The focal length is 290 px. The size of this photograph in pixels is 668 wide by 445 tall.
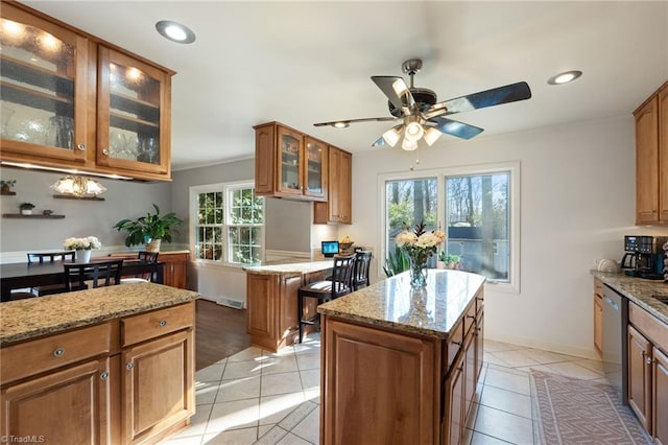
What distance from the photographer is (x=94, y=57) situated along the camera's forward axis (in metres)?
1.73

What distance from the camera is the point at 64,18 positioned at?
5.12 feet

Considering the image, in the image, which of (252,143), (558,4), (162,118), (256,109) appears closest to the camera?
(558,4)

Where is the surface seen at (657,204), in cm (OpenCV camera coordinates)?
(268, -15, 244)

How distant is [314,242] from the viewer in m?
4.29

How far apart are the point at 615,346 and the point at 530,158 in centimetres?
200

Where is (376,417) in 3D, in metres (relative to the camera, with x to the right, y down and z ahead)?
(0.21, 0.95, 1.44)

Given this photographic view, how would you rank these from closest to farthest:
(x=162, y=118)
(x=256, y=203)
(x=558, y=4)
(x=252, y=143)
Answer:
(x=558, y=4)
(x=162, y=118)
(x=252, y=143)
(x=256, y=203)

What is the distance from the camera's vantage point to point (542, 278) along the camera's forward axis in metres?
3.29

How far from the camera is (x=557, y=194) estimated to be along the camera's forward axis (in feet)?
10.5

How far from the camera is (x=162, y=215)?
5.92 meters

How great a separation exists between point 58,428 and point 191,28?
210 centimetres

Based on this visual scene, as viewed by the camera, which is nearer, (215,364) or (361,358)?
(361,358)

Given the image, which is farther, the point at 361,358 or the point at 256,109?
the point at 256,109

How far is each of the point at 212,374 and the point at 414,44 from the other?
3092mm

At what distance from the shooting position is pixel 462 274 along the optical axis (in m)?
2.75

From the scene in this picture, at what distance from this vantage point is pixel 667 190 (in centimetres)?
229

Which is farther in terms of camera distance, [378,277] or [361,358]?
[378,277]

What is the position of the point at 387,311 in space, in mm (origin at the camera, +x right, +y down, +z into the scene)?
(279, 464, 1531)

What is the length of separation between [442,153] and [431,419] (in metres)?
3.26

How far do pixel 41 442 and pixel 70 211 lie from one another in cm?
454

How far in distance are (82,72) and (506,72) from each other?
2687 millimetres

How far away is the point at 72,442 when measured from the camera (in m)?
1.41
